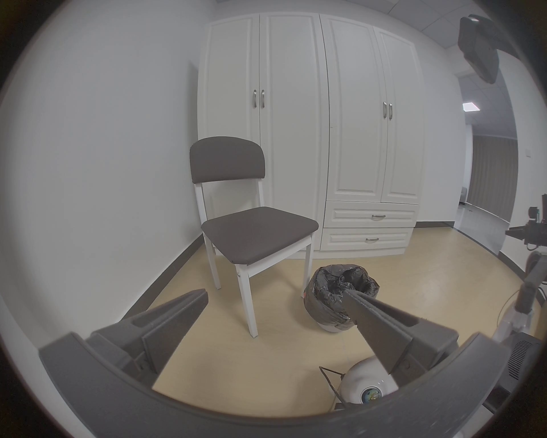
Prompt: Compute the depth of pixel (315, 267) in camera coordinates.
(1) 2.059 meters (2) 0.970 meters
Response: (2)

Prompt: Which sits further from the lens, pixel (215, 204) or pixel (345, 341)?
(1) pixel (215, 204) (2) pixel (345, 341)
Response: (1)

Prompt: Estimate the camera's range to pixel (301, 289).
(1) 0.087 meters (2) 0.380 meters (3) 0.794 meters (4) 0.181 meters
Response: (3)

